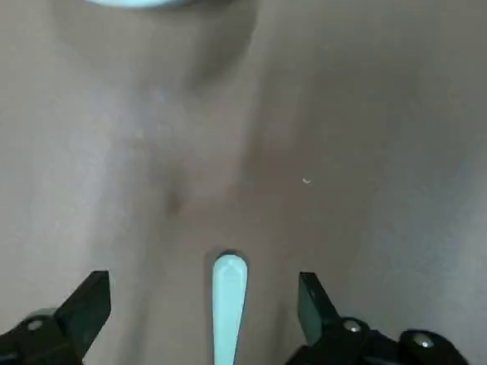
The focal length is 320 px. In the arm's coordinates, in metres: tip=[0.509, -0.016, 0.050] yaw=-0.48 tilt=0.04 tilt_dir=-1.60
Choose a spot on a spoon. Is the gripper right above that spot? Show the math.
Spoon: at (228, 309)
Where the gripper would land: (209, 240)
Offset right in the picture ≈ 0.011 m
Offset up in the picture ≈ -0.046 m
Picture right, in the arm's axes = (cos(yaw), sin(yaw)) = (cos(-0.48), sin(-0.48)) = (0.887, -0.462)
Picture up, in the arm's axes = (-sin(yaw), cos(yaw)) = (0.462, 0.887)
Move = offset right * picture right + offset up * picture up = 0.011 * (0.887, -0.462) + (-0.046) * (0.462, 0.887) = (-0.011, -0.046) m
Target = tip + move = (0.509, -0.016) + (-0.011, -0.046) = (0.498, -0.062) m
Distance to move = sqrt((-0.011)^2 + (-0.046)^2) = 0.047 m
Lined up (within 0.02 m)? 0.047 >= 0.02, so no
